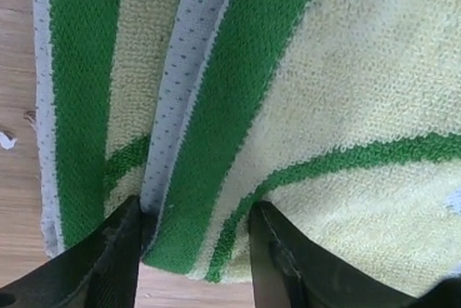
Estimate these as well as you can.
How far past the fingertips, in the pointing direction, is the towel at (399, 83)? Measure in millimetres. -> About 8 mm.
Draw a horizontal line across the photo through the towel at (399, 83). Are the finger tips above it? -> No.
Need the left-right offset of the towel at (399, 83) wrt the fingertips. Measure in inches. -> 2 in to the right.
